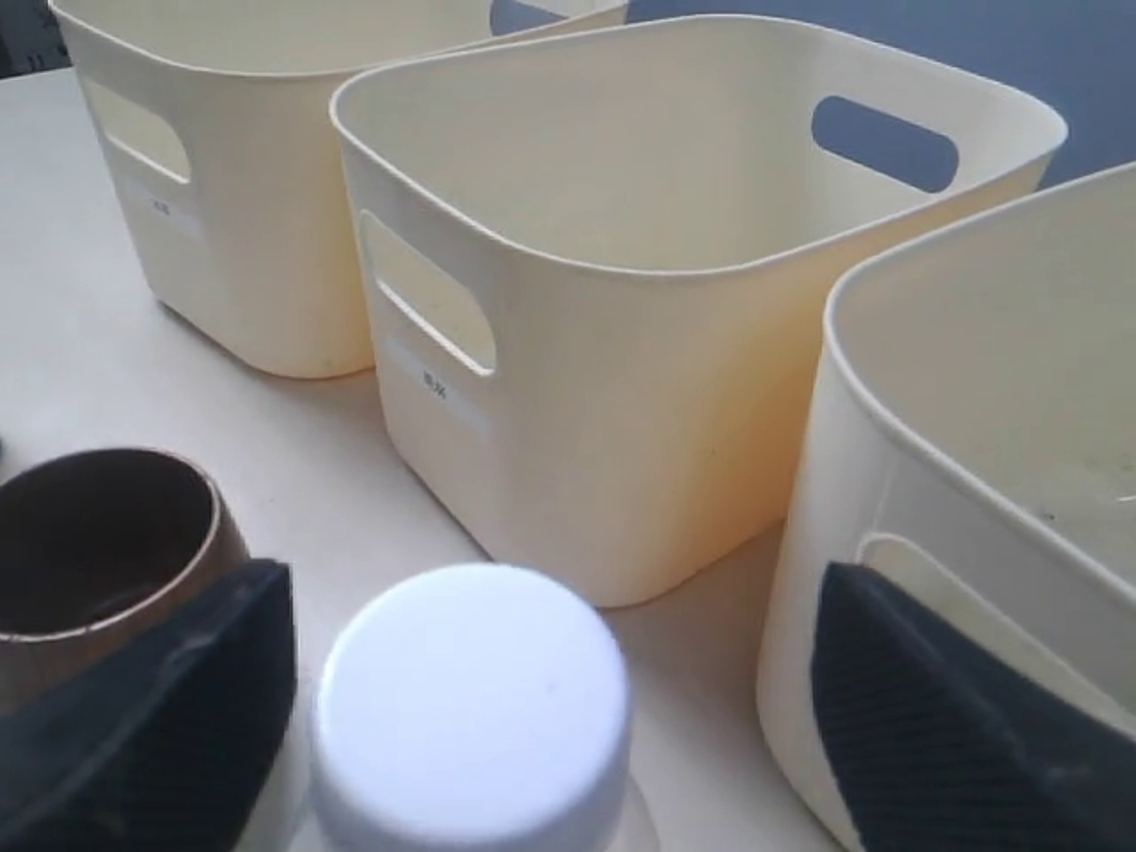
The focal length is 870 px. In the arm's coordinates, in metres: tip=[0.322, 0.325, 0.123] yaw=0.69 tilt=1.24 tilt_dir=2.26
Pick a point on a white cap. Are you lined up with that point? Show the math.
White cap: at (471, 702)
Where the gripper would land, going straight down: (561, 621)
Gap right in the picture ≈ -0.011 m
Gap up in the picture ≈ -0.016 m
Picture right, in the arm's axes = (cos(yaw), sin(yaw)) = (cos(0.69), sin(0.69)) = (0.771, 0.637)
Picture up, in the arm's axes = (-sin(yaw), cos(yaw)) = (-0.637, 0.771)
Move = gap right × picture right + gap up × picture up = -0.011 × (0.771, 0.637) + (-0.016) × (-0.637, 0.771) = (0.002, -0.019) m
Target = tip + move = (0.322, 0.325) + (0.002, -0.019) = (0.324, 0.306) m
Length of the move = √(0.002² + (-0.019)²) = 0.019 m
Lined up (within 0.02 m)? 0.019 < 0.02, so yes
